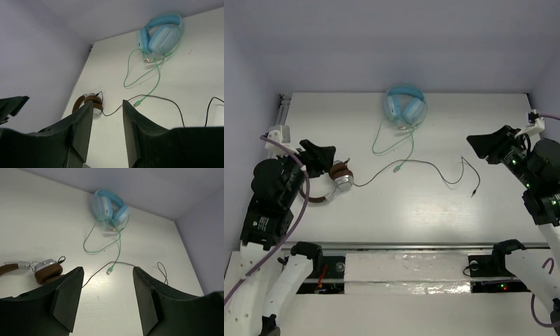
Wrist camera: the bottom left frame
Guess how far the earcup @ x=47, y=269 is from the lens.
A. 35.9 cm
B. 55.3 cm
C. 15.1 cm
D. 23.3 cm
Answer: A. 35.9 cm
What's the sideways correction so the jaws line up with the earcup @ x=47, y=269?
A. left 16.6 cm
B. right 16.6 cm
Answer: A. left 16.6 cm
